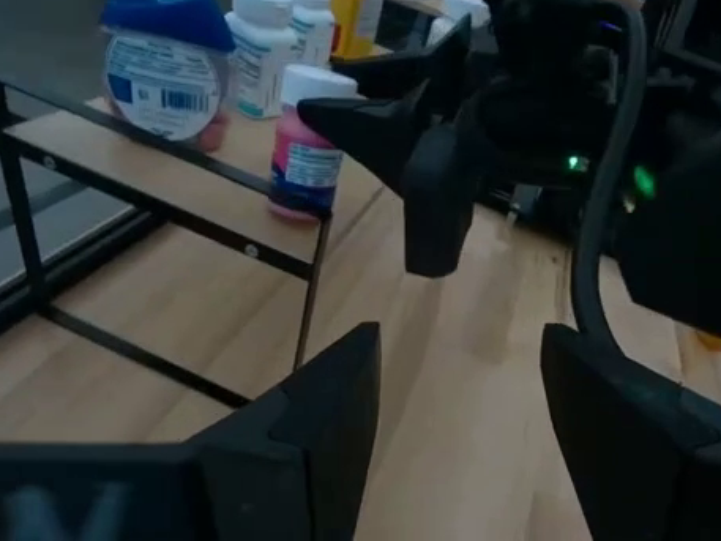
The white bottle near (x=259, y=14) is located 32 cm from the end effector's fingertips.
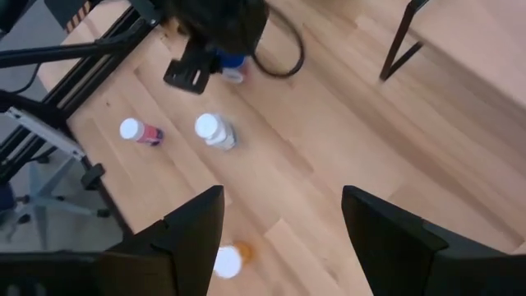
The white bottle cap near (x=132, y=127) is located 43 cm from the end effector's fingertips.
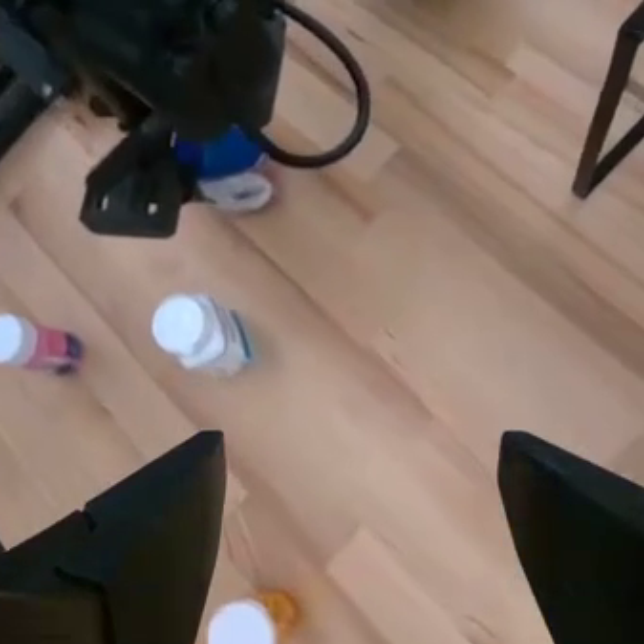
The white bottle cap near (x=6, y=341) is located 43 cm from the end effector's fingertips.
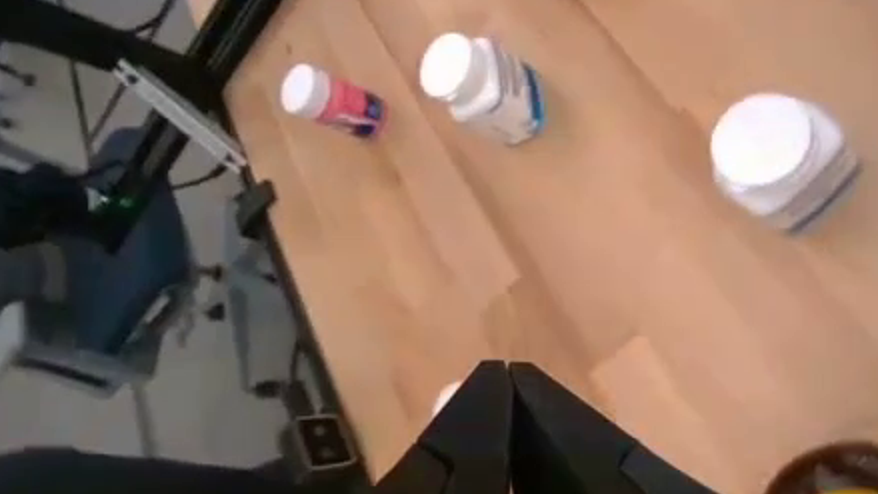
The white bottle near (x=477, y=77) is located 30 cm from the end effector's fingertips.
